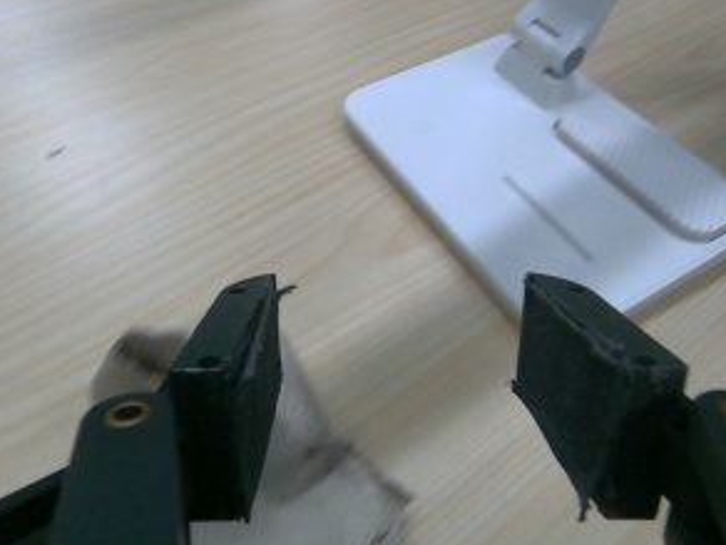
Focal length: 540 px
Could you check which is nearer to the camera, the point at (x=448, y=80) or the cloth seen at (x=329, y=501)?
the cloth seen at (x=329, y=501)
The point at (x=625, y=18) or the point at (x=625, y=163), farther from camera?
the point at (x=625, y=18)
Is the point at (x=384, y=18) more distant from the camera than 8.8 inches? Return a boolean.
true
